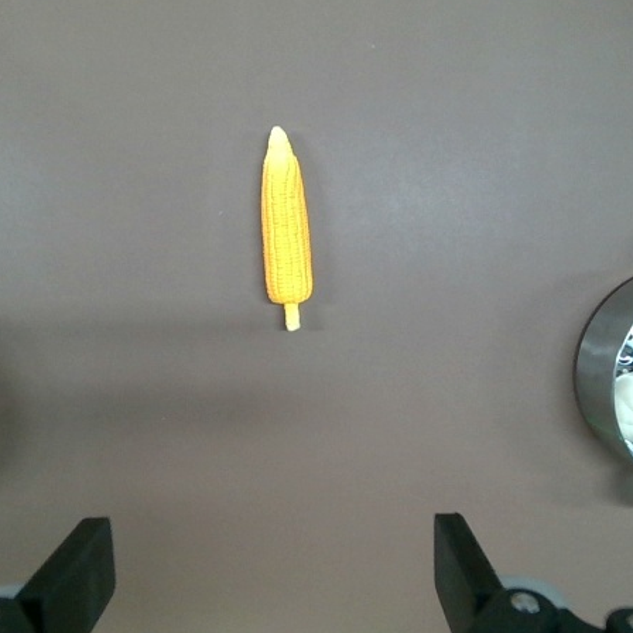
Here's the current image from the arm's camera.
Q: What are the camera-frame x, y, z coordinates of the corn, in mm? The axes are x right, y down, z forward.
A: (-27, -109, 550)
